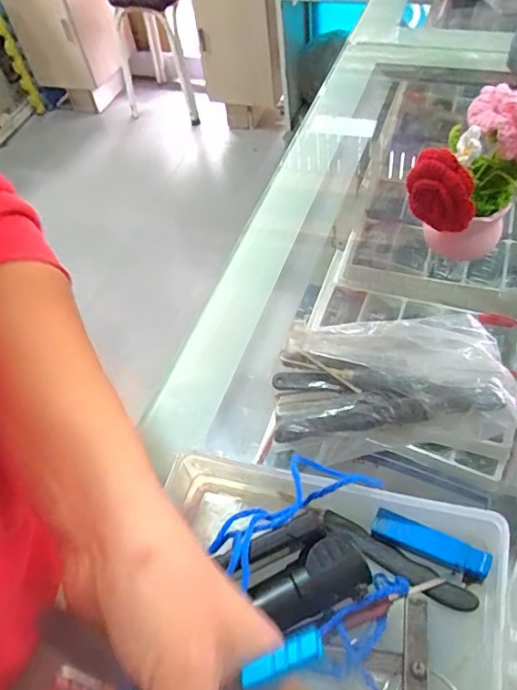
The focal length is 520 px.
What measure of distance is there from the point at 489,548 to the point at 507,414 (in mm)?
78

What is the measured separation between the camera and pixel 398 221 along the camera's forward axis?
2.255 ft

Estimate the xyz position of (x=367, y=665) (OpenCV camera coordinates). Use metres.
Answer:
(0.052, 0.153, 0.236)

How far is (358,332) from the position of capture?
0.316 metres

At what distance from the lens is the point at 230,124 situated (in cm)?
212.1

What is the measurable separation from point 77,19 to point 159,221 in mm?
748

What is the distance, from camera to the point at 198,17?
1.757 m

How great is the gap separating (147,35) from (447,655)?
2.368 meters

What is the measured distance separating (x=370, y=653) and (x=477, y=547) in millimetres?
75

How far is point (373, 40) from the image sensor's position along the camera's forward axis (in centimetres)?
231.8

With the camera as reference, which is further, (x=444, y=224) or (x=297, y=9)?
(x=297, y=9)

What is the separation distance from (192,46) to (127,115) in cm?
44.2

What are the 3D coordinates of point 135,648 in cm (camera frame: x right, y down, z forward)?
(-4.0, 9.9, 16.6)

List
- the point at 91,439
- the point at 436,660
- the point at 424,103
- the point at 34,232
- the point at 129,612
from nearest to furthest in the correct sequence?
the point at 129,612
the point at 91,439
the point at 436,660
the point at 34,232
the point at 424,103

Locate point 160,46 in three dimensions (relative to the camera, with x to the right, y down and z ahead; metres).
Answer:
(-0.370, -1.145, 2.100)

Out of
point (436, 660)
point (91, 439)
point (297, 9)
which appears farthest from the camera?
point (297, 9)

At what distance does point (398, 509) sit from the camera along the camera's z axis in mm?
265

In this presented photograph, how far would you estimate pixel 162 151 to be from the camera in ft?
7.370

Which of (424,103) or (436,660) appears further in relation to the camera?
(424,103)

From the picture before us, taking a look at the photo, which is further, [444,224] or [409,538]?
[444,224]

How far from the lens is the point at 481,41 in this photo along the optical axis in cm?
66.8

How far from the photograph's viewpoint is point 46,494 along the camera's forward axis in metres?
0.205

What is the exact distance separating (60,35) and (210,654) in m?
2.251
